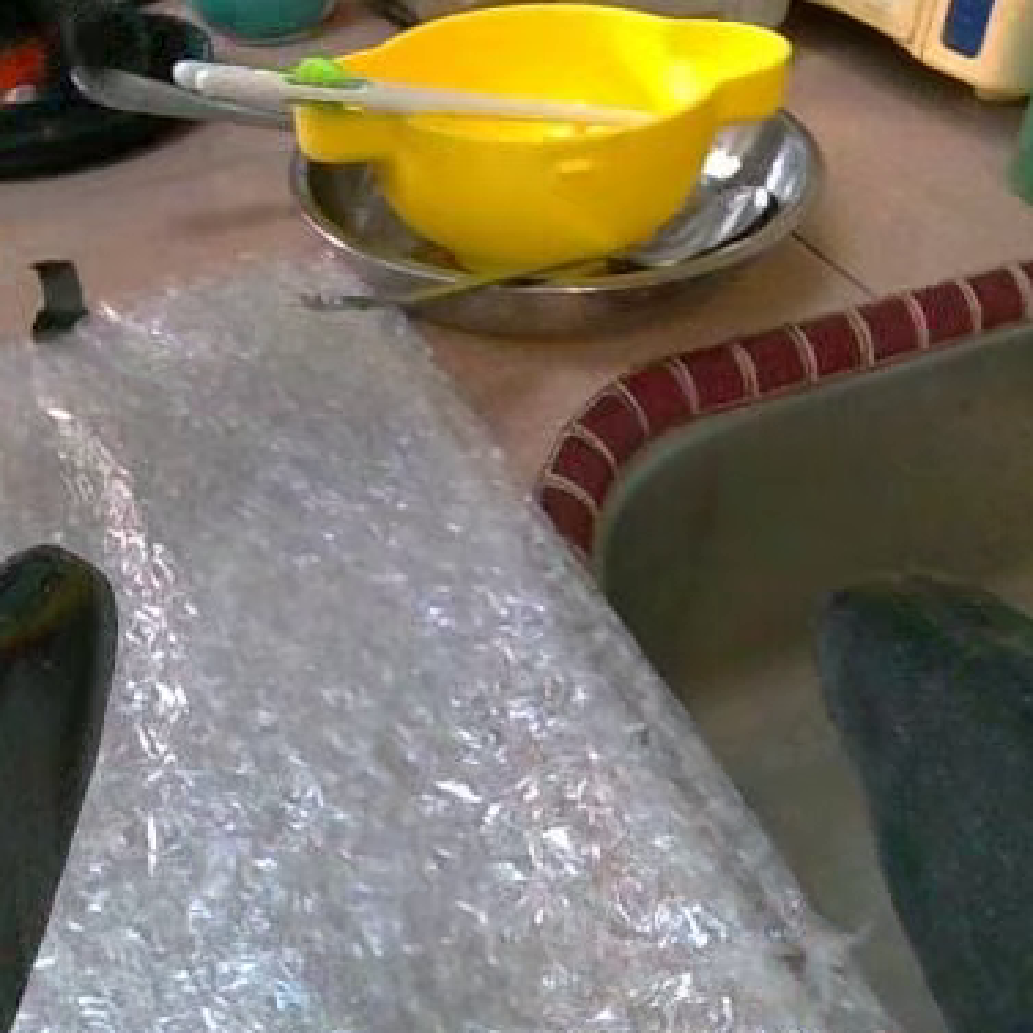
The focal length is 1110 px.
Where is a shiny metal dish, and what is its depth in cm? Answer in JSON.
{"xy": [771, 157], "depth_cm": 34.0}
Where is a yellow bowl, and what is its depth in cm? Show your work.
Pixel: (511, 193)
Endpoints: (300, 137), (711, 137)
Size in pixels = 711 − 300 = 411 px
Physical size ≈ 11.5 cm
Distance = focal length × physical size ÷ size in pixels = 1110 × 11.5 ÷ 411 = 31.1 cm
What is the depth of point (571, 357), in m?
0.315
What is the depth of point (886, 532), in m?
0.368
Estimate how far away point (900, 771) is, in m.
0.087
